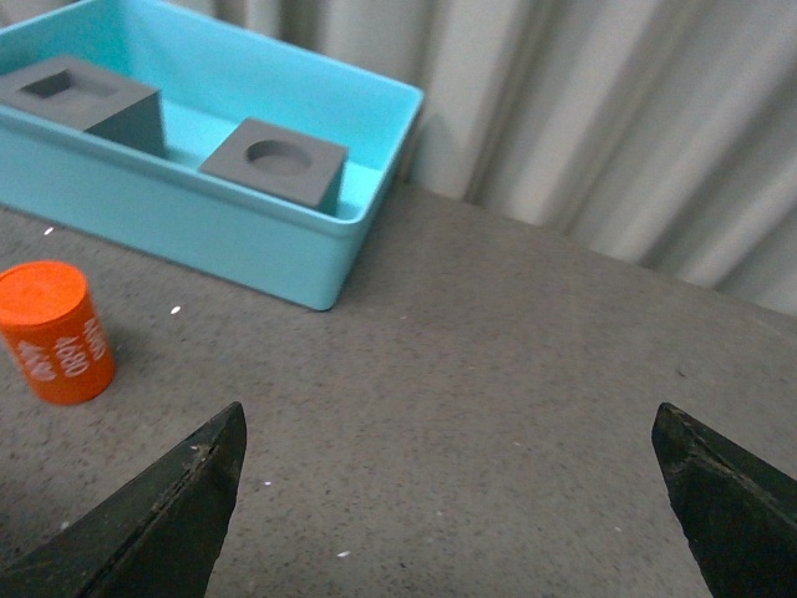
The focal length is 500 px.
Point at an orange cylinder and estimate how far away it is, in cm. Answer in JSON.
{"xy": [51, 329], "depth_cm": 25.1}
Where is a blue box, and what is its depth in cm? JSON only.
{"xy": [280, 231], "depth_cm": 33.6}
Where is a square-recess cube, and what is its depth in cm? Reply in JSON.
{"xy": [65, 90], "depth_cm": 40.4}
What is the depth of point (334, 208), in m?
0.430
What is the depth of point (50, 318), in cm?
24.7
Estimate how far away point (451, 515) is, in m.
0.311
